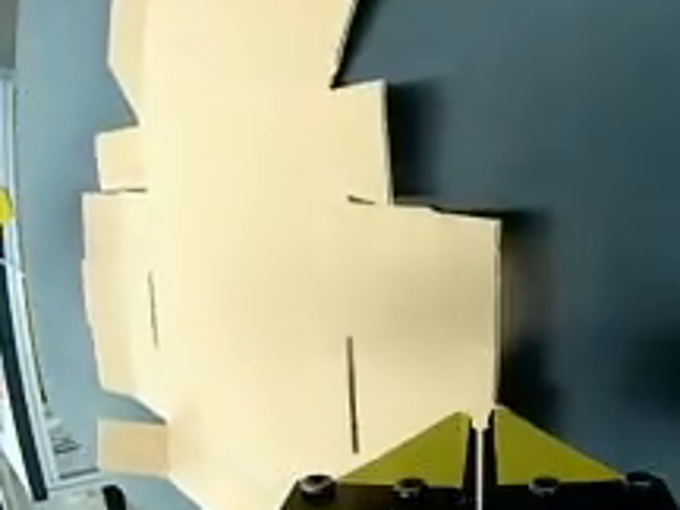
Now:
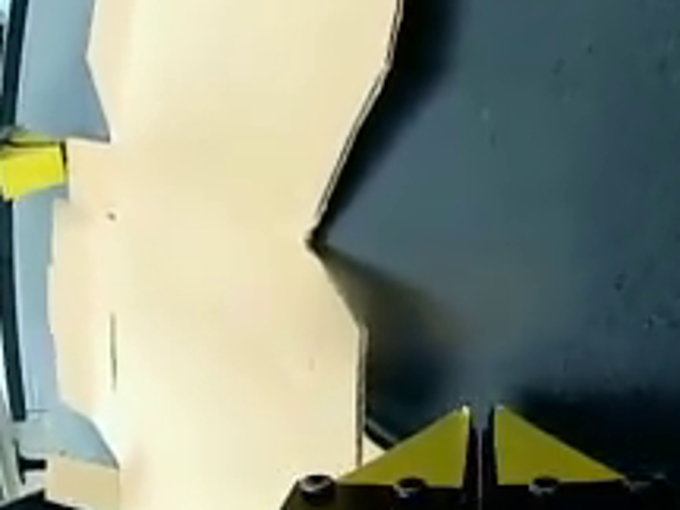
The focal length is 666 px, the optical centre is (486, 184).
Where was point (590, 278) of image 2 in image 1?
[511, 23]
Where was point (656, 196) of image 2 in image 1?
out of view
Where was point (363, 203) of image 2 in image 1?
[366, 52]
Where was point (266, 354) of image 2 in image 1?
[301, 204]
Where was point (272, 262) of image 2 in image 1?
[301, 129]
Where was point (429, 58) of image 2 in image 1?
out of view
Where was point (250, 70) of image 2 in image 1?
[267, 9]
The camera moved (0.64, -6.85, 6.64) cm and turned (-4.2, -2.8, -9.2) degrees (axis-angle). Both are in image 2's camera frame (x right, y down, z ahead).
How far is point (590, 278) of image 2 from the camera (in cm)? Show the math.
In image 1: (511, 23)
Lens distortion: small
Without the rotation = (511, 23) rotated by (4.2, 2.8, 9.2) degrees = (574, -21)
Parallax in y = -21 - 278 = -299 px
Pixels from centre = -21 - 184 = -205 px
Depth = (focal length × move down - pixels from centre × move ahead) / parallax = (666 × (-6.85) - (-205) × 6.64) / (-299) = (-4562.1 - (-1361.2)) / (-299) = -3200.9 / (-299) = 10.7 cm
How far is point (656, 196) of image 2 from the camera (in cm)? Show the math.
In image 1: out of view, so can't triangulate
Estimated depth ≈ 9.6 cm
